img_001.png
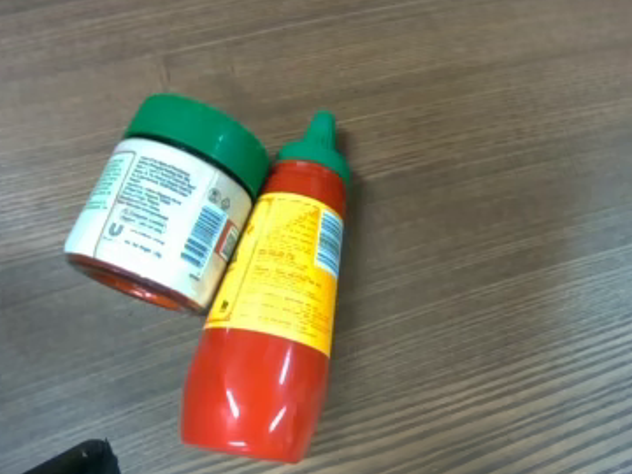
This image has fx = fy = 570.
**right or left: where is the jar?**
Left.

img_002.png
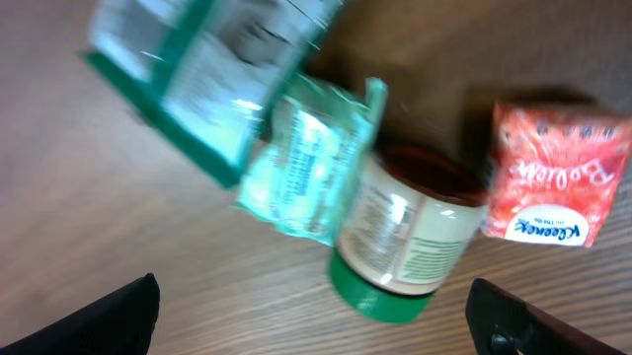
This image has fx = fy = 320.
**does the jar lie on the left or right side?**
Right.

